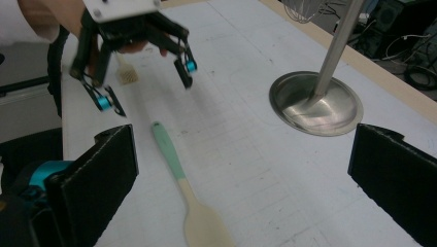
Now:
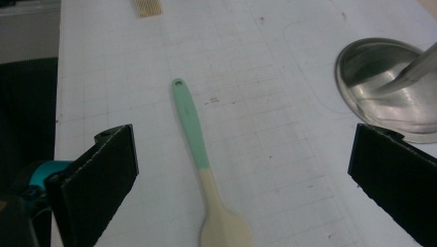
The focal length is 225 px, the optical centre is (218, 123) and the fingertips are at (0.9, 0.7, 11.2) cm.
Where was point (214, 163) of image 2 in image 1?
[189, 174]
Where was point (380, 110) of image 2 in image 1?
[311, 121]
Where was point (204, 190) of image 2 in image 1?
[183, 194]
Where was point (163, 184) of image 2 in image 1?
[151, 196]
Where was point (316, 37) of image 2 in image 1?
[253, 78]
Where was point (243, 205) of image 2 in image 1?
[214, 200]
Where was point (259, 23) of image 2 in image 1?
[211, 75]
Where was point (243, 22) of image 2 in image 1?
[199, 76]
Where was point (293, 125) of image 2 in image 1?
[243, 139]
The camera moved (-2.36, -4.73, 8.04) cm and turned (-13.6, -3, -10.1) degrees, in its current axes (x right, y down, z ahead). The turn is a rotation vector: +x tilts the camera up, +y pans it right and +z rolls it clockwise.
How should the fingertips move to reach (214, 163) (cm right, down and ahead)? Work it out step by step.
Match in image 1: (189, 174)
Lens distortion: small
With the camera's turn undone = (189, 174) rotated by (13.6, 3, 10.1) degrees = (198, 115)
Parallax in y = 115 - 163 = -48 px
Pixels from centre = 115 - 123 = -8 px
Depth = (focal length · move down - pixels from centre · move ahead) / parallax = (225 · (-4.73) - (-8) · 8.04) / (-48) = (-1064.25 - (-64.32)) / (-48) = -999.93 / (-48) = 20.8 cm
Right of the camera = (x - centre x) · depth / focal length = (214 - 218) · 20.8 / 225 = -0.4 cm
Down from the camera = (y - centre y) · depth / focal length = (163 - 123) · 20.8 / 225 = 3.7 cm
From the fingertips = (right, down, depth) - fingertips = (-0.4, 3.7, 20.8) - (0.9, 0.7, 11.2) = (-1.3, 3.0, 9.6) cm
Is that point where the fingertips would close? no
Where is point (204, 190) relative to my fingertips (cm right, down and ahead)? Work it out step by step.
Match in image 1: (183, 194)
Lens distortion: small
With the camera's turn undone = (183, 194) rotated by (13.6, 3, 10.1) degrees = (189, 133)
Parallax in y = 133 - 190 = -57 px
Pixels from centre = 133 - 123 = 10 px
Depth = (focal length · move down - pixels from centre · move ahead) / parallax = (225 · (-4.73) - 10 · 8.04) / (-57) = (-1064.25 - 80.4) / (-57) = -1144.65 / (-57) = 20.1 cm
Right of the camera = (x - centre x) · depth / focal length = (204 - 218) · 20.1 / 225 = -1.3 cm
Down from the camera = (y - centre y) · depth / focal length = (190 - 123) · 20.1 / 225 = 6.0 cm
From the fingertips = (right, down, depth) - fingertips = (-1.3, 6.0, 20.1) - (0.9, 0.7, 11.2) = (-2.2, 5.3, 8.9) cm
Is that point where the fingertips would close? no
